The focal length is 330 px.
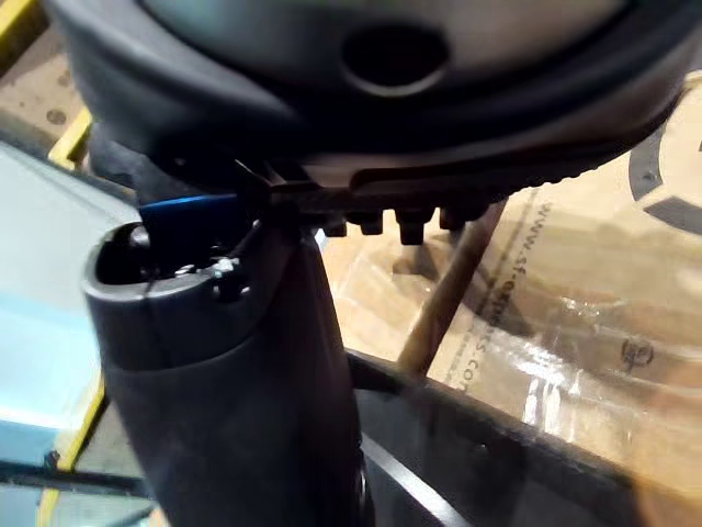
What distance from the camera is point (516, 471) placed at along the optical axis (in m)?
0.100

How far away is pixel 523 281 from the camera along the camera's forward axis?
14.1 cm

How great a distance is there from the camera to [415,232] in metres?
0.104

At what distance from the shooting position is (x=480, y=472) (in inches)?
4.17

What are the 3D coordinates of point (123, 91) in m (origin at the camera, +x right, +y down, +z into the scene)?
(-0.037, -0.028, 0.053)

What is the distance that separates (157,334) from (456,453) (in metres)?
0.102

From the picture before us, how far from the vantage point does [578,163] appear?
0.061 metres

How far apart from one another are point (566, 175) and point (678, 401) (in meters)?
0.090

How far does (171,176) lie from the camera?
2.39 inches

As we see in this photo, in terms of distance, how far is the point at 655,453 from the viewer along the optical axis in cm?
9.7

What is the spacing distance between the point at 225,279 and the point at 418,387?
99 millimetres

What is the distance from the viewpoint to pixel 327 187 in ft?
0.209

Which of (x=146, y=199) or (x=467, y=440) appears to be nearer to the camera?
(x=146, y=199)

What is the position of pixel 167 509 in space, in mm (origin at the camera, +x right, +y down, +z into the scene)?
(-37, 46, 63)

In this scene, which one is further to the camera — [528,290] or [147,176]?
[528,290]

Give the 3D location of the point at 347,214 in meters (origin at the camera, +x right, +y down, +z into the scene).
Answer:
(-0.003, -0.013, 0.081)

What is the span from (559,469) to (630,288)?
0.070m

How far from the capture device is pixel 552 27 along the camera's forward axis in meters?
0.044

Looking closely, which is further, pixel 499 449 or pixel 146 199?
pixel 499 449

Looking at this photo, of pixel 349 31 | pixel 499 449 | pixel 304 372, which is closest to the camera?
pixel 349 31

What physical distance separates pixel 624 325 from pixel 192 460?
0.136m

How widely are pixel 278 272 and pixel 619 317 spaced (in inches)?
4.85

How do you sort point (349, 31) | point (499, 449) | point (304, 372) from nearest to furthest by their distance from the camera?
point (349, 31), point (304, 372), point (499, 449)
